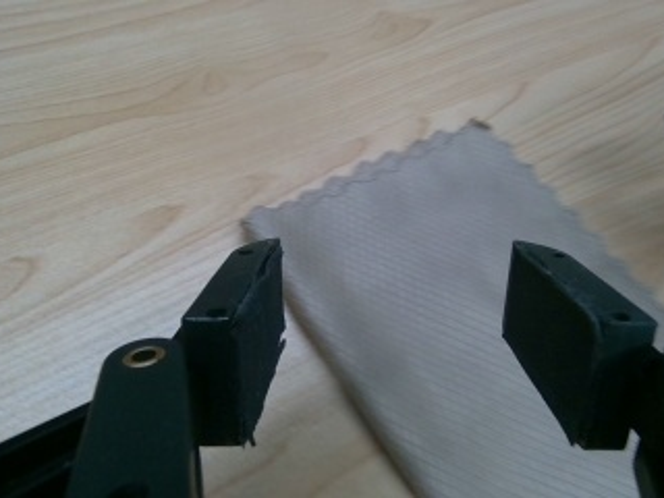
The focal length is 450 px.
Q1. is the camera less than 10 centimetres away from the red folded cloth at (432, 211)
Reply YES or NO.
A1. no red folded cloth in this image

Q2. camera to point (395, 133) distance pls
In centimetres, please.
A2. 20.3

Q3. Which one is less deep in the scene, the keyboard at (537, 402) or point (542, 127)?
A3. no keyboard in this image

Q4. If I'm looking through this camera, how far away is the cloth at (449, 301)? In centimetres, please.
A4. 16.3

